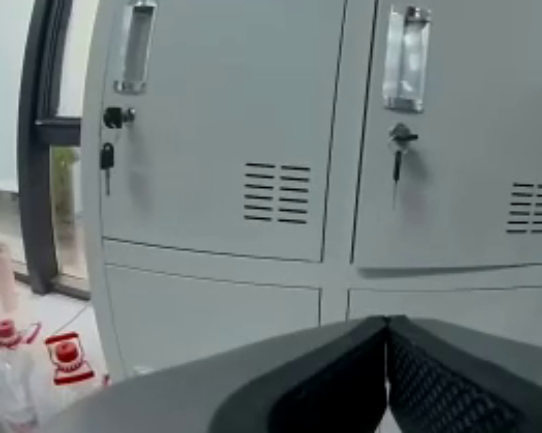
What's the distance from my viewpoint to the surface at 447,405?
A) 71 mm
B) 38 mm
A)
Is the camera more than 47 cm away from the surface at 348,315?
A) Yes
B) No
B)
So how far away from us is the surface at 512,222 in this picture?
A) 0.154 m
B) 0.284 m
B)
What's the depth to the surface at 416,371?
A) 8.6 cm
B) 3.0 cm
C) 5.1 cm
A)
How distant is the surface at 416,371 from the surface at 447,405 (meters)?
0.016 m.
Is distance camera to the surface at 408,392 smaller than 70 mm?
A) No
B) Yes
A)
